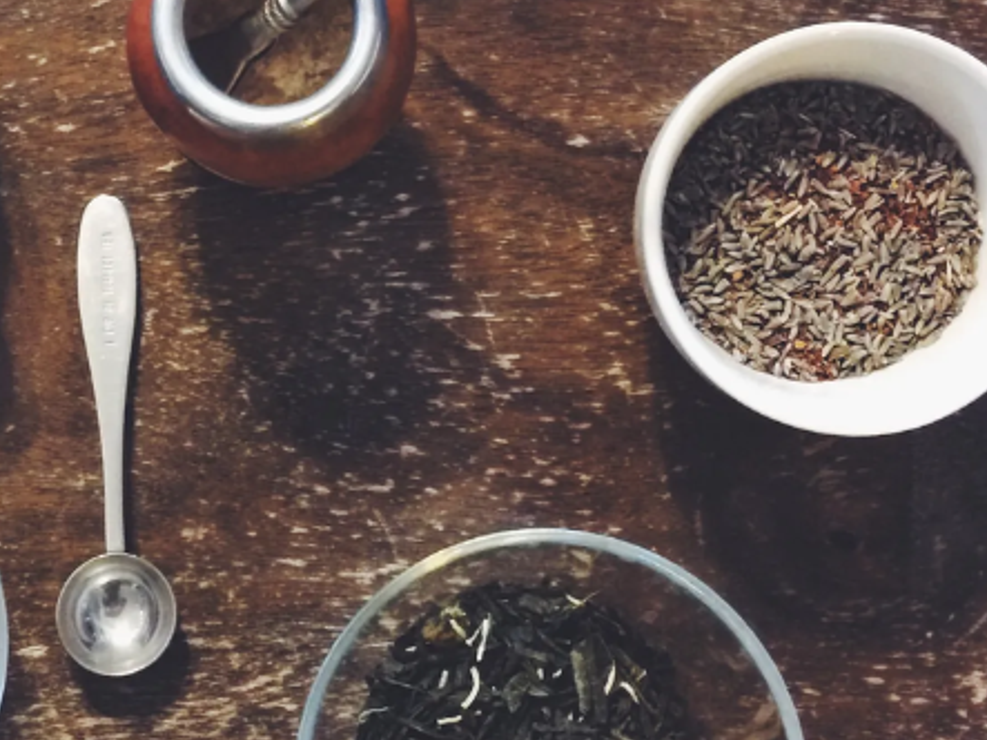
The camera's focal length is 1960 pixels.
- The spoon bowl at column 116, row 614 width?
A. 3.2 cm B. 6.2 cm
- A. 3.2 cm
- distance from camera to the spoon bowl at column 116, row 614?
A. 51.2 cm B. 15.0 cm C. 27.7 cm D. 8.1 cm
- A. 51.2 cm
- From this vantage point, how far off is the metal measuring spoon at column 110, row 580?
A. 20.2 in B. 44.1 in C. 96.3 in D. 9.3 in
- A. 20.2 in
